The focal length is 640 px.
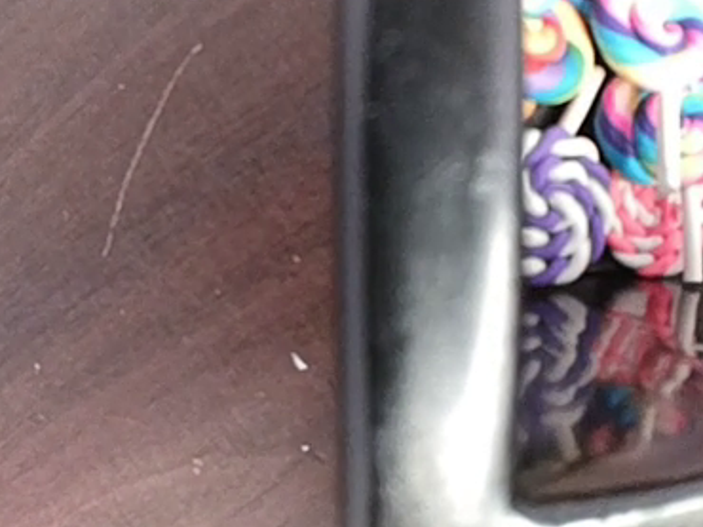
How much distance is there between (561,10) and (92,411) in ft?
0.467

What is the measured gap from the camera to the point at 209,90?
0.464 ft

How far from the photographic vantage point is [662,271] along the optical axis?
0.367ft

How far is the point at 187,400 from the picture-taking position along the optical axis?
0.497ft

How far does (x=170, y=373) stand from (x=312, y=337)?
37 millimetres

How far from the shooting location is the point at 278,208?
143 millimetres

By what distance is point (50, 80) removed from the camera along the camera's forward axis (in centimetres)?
14.5

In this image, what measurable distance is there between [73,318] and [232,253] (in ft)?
0.153

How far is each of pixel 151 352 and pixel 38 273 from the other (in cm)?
3.6

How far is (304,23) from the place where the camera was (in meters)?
0.138

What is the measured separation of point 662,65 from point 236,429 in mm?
122

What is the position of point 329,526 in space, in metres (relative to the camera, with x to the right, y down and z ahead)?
(-0.006, 0.066, 0.152)

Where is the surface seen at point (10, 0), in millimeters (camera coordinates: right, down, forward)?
(-91, -68, 143)

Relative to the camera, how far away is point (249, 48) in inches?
5.49

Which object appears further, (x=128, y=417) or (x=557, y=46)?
(x=128, y=417)

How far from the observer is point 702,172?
10.2 centimetres

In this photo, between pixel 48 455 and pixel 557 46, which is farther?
pixel 48 455

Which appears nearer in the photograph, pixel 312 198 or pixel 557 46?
pixel 557 46

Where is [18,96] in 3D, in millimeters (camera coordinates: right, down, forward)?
(-86, -42, 146)

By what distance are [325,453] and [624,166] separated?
0.310 ft

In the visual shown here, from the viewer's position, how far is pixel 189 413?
15.2cm
